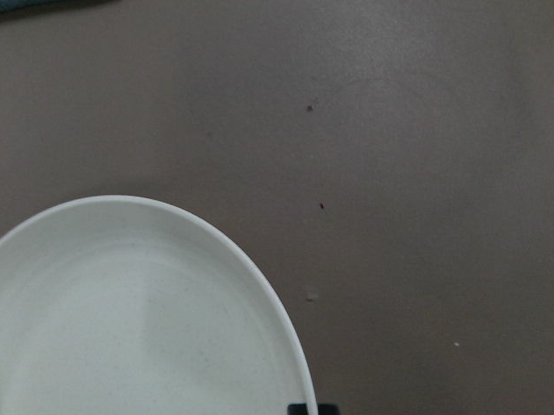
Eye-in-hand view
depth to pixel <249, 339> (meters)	0.19
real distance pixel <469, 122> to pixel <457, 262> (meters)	0.07
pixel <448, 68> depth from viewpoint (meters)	0.20
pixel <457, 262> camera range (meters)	0.18
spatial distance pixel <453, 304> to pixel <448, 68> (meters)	0.11
